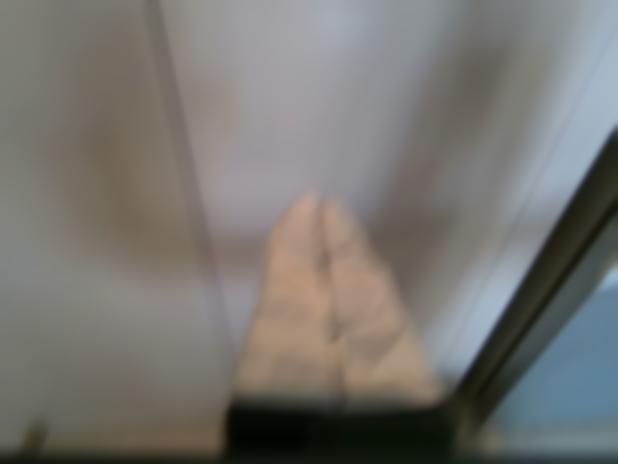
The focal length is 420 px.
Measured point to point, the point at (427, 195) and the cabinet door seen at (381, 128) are 13cm apart.
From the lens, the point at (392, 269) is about 69cm away.
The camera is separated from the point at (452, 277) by 72cm.
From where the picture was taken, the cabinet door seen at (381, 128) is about 50cm away.
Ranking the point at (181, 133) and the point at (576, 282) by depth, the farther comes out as the point at (576, 282).
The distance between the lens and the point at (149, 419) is 101cm.
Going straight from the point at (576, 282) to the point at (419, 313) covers 25cm.
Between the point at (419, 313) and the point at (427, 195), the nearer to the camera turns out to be the point at (427, 195).
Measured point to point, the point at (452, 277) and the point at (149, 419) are 81cm apart.
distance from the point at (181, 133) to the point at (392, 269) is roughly 39cm
